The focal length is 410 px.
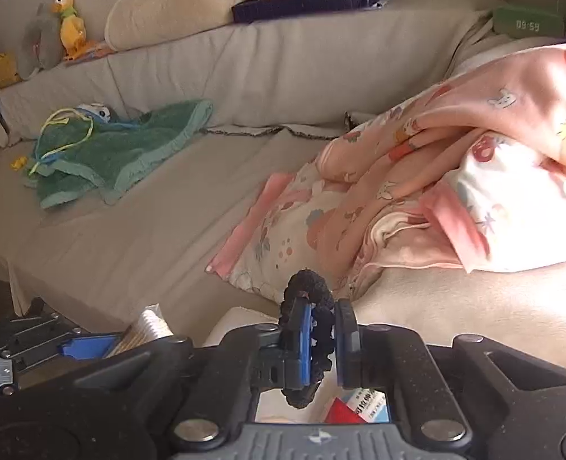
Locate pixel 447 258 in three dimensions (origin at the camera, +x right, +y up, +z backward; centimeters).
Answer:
(13.9, -2.5, -33.6)

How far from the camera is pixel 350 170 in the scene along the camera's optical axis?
60.1cm

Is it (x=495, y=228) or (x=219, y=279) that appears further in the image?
(x=219, y=279)

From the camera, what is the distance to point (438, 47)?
744 mm

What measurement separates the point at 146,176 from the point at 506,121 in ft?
2.97

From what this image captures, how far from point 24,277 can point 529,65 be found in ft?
3.90

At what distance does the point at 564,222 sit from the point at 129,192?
0.95 meters

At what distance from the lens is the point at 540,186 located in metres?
0.28

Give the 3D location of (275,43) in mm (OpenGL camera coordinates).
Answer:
(-24, 438, -918)

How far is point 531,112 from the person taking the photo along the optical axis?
28.9cm

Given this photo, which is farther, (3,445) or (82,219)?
(82,219)

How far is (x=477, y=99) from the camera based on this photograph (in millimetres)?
337

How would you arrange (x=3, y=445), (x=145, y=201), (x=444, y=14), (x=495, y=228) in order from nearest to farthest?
(x=3, y=445) < (x=495, y=228) < (x=444, y=14) < (x=145, y=201)

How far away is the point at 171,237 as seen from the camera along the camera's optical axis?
827 mm

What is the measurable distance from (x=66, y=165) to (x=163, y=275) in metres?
0.55

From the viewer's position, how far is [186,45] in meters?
1.04

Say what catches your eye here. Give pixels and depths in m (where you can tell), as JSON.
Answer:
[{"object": "sofa", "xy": [119, 252], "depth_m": 0.852}, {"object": "crumpled pink printed blanket", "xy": [511, 168], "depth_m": 0.287}, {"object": "black hair tie", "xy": [309, 283]}, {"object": "green towel", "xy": [119, 151], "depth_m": 1.050}]

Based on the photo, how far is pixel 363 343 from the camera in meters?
0.09
